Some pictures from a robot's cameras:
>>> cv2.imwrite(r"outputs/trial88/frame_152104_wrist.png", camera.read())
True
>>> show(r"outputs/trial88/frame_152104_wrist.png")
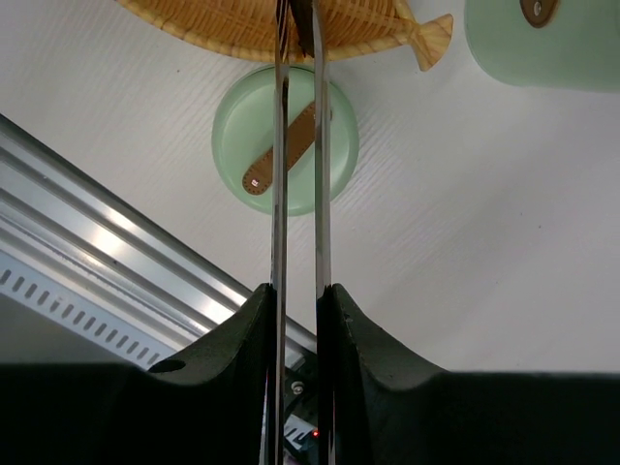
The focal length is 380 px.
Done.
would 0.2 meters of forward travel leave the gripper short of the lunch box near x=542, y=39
Nope
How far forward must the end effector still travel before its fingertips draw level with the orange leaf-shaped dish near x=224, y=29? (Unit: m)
Looking down the gripper's axis, the fingertips are behind the orange leaf-shaped dish near x=224, y=29 by 0.169 meters.
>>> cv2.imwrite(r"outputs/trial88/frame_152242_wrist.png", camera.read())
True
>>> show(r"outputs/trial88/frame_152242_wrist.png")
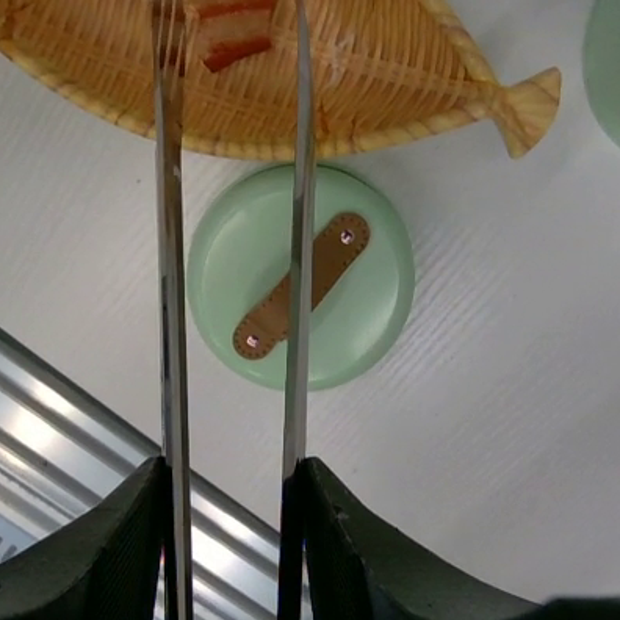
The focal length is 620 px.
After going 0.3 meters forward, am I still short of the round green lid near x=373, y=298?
Nope
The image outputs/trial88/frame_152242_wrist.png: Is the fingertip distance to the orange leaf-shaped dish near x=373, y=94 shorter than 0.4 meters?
Yep
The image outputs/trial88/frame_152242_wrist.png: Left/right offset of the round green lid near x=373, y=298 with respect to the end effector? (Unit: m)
The lateral move that lines the hand up with the round green lid near x=373, y=298 is 0.062 meters to the right.
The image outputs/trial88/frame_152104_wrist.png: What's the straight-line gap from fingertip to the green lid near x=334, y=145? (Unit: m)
The green lid near x=334, y=145 is located 0.148 meters from the end effector's fingertips.
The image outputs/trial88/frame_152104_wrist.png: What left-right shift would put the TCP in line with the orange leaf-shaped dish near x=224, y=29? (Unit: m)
Laterally, the orange leaf-shaped dish near x=224, y=29 lies away from the gripper tips by 0.049 meters to the left.
